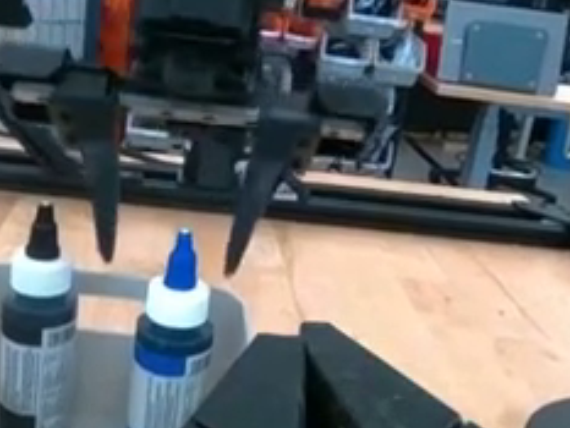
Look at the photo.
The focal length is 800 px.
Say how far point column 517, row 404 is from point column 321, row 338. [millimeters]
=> 428
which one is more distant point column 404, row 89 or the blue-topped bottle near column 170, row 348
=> point column 404, row 89
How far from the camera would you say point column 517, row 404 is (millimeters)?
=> 494
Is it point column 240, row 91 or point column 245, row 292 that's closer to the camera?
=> point column 240, row 91
